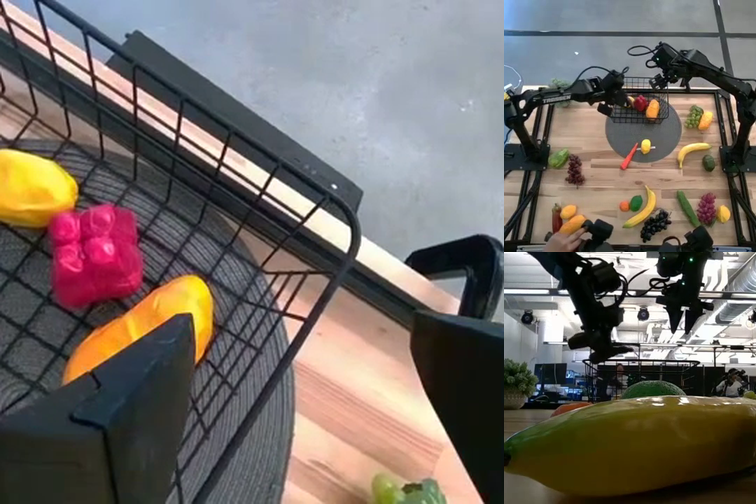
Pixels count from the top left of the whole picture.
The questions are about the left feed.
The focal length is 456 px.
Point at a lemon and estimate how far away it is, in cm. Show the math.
Position in the image: (18, 188)
Opposite edges: (10, 225), (28, 153)
Size in pixels = sqrt((28 - 10)**2 + (225 - 153)**2) = 74 px
True size ~ 4.8 cm
Depth = focal length * true size / size in pixels = 456 * 4.8 / 74 = 29.6 cm
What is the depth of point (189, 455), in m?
0.32
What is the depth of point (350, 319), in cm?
35.1
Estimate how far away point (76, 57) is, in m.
0.34
